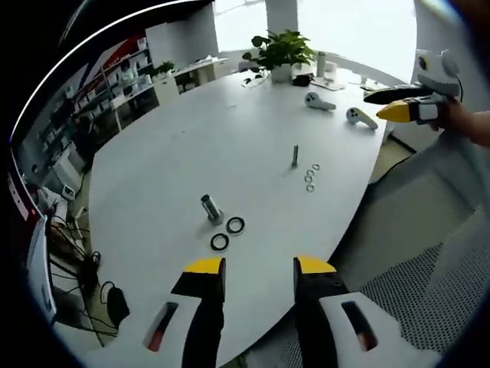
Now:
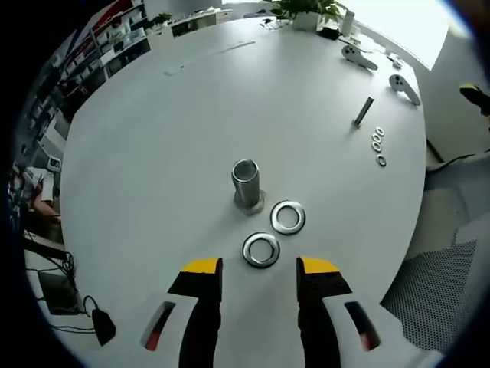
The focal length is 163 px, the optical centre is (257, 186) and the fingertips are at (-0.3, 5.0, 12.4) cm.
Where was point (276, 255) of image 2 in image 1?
[226, 246]
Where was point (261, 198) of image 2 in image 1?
[221, 215]
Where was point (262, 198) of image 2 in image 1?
[222, 215]
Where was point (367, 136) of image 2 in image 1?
[304, 171]
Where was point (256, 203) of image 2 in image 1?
[217, 218]
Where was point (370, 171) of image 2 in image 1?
[299, 197]
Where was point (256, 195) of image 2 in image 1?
[216, 213]
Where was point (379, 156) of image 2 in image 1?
[309, 185]
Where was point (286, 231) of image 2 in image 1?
[233, 233]
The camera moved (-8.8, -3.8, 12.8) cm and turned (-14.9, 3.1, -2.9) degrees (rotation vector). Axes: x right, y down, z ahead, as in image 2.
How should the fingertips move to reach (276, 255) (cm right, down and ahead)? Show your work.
Same point in image 1: (226, 246)
Lens distortion: too large to triangulate
Depth ≈ 14.6 cm
Right of the camera ≈ 1.8 cm
Down from the camera ≈ 6.6 cm
Offset = (right, down, depth) − fingertips = (1.8, 6.6, 14.6) − (-0.3, 5.0, 12.4) = (2.1, 1.6, 2.2) cm
Between the fingers? no
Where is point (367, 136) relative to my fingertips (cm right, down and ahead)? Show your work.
Same point in image 1: (304, 171)
Lens distortion: too large to triangulate
Depth ≈ 20.8 cm
Right of the camera ≈ 17.7 cm
Down from the camera ≈ -8.1 cm
Offset = (right, down, depth) − fingertips = (17.7, -8.1, 20.8) − (-0.3, 5.0, 12.4) = (18.0, -13.1, 8.4) cm
Between the fingers? no
